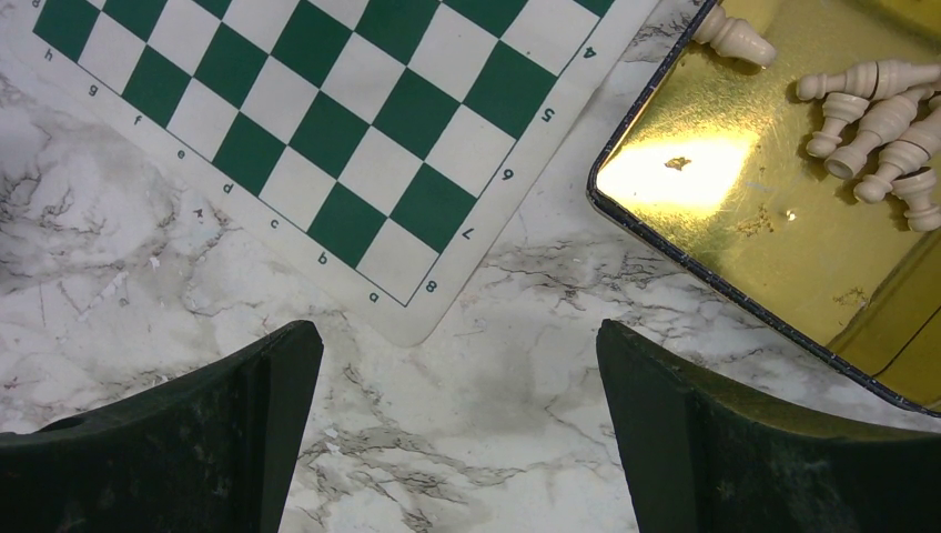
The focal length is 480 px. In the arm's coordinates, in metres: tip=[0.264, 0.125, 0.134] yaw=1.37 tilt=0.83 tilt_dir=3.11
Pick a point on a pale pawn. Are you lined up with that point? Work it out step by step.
Pale pawn: pixel (912, 188)
Spot straight below the gripper: (505, 291)
Offset right in the picture ≈ 0.184 m
Offset up in the picture ≈ 0.050 m
Picture right, in the arm's axes = (cos(yaw), sin(yaw)) = (cos(1.37), sin(1.37)) = (0.199, 0.980)
Picture up, in the arm's axes = (-sin(yaw), cos(yaw)) = (-0.980, 0.199)
Move = offset right · picture right + offset up · picture up = 0.184 · (0.199, 0.980) + 0.050 · (-0.980, 0.199) = (-0.012, 0.190) m
Goal = tip + move = (0.264, 0.125) + (-0.012, 0.190) = (0.252, 0.315) m
Distance to move = √((-0.012)² + 0.190²) = 0.190 m
Lined up (within 0.02 m)? 0.190 ≥ 0.02, so no
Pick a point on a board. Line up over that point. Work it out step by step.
Board: pixel (361, 121)
Spot straight below the gripper: (505, 291)
Offset right in the picture ≈ -0.080 m
Offset up in the picture ≈ 0.096 m
Picture right, in the arm's axes = (cos(yaw), sin(yaw)) = (cos(1.37), sin(1.37)) = (0.199, 0.980)
Picture up, in the arm's axes = (-sin(yaw), cos(yaw)) = (-0.980, 0.199)
Move = offset right · picture right + offset up · picture up = -0.080 · (0.199, 0.980) + 0.096 · (-0.980, 0.199) = (-0.110, -0.059) m
Goal = tip + move = (0.264, 0.125) + (-0.110, -0.059) = (0.154, 0.066) m
Distance to move = √((-0.110)² + (-0.059)²) = 0.125 m
Lined up before the move (within 0.02 m)? 0.125 ≥ 0.02, so no
